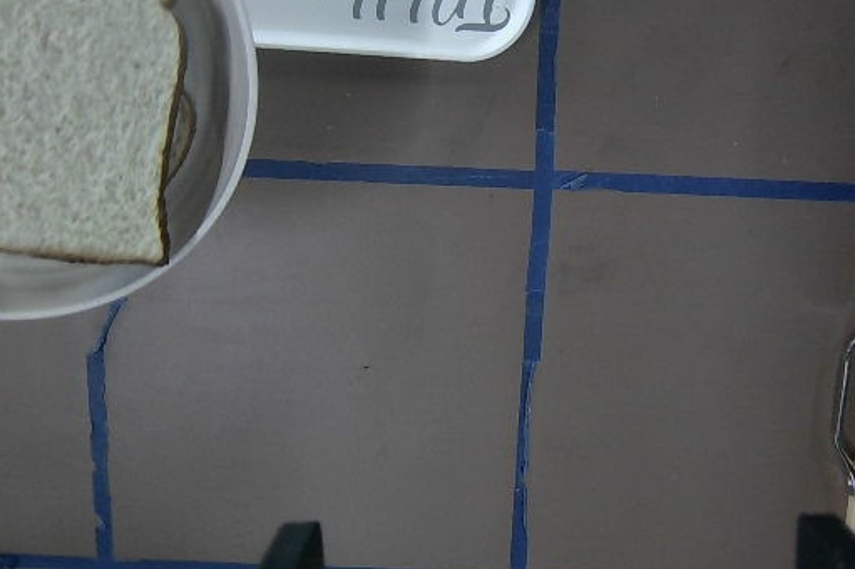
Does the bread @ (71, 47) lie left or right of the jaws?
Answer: left
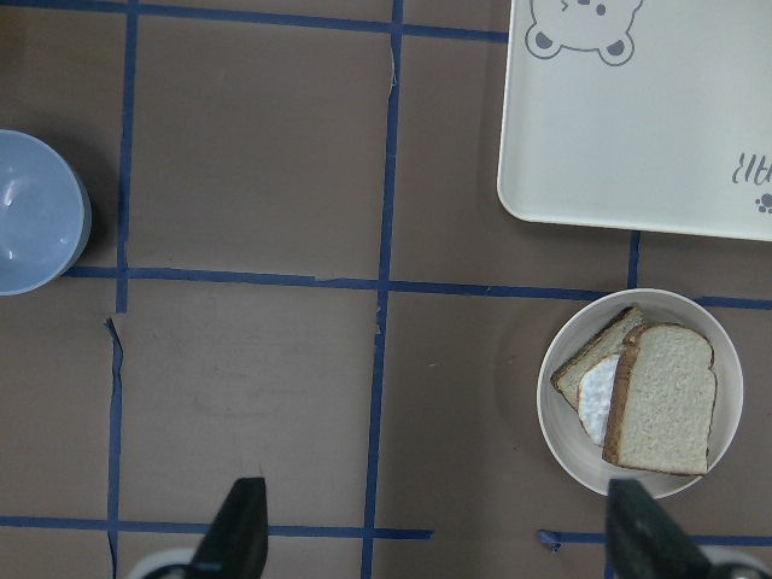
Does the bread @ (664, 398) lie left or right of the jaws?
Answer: right
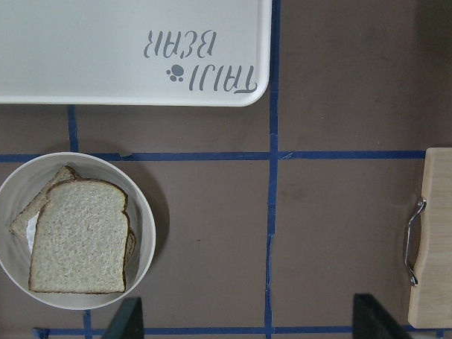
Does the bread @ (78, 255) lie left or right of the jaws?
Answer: left
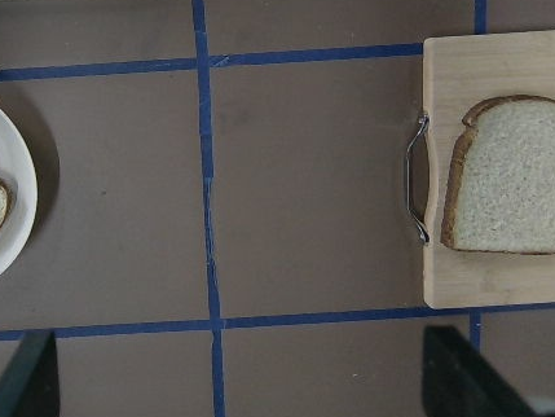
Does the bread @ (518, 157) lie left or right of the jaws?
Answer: right
